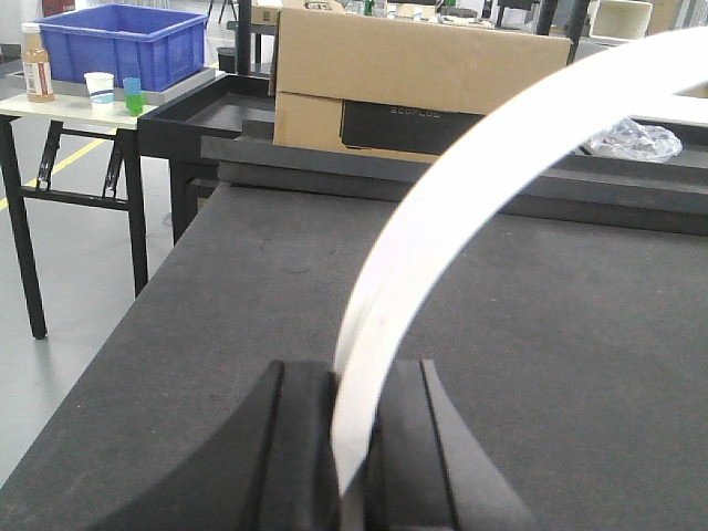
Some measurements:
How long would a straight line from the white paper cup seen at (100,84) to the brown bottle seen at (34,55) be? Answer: The straight-line distance between the white paper cup seen at (100,84) and the brown bottle seen at (34,55) is 169 mm.
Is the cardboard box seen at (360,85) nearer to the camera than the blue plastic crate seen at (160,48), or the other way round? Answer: Of the cardboard box seen at (360,85) and the blue plastic crate seen at (160,48), the one nearer the lens is the cardboard box.
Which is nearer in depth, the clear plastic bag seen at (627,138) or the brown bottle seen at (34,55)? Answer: Depth-wise, of the clear plastic bag seen at (627,138) and the brown bottle seen at (34,55), the nearer is the brown bottle.
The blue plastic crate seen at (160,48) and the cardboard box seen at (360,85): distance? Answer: distance from the blue plastic crate seen at (160,48) to the cardboard box seen at (360,85) is roughly 854 mm
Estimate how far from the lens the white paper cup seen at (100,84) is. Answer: The white paper cup seen at (100,84) lies at roughly 1402 mm from the camera.
